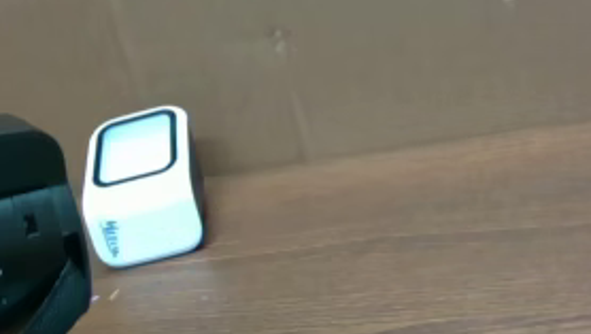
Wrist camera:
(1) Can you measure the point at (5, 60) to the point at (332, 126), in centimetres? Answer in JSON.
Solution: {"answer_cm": 33.4}
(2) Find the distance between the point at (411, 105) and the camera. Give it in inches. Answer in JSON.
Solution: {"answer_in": 24.2}
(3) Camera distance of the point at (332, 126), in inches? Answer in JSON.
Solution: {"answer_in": 25.1}
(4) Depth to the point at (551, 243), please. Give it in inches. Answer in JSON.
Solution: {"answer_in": 17.5}
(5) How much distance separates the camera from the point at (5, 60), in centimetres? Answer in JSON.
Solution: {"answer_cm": 68.0}
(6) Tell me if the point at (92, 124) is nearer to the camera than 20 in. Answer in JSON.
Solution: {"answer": false}
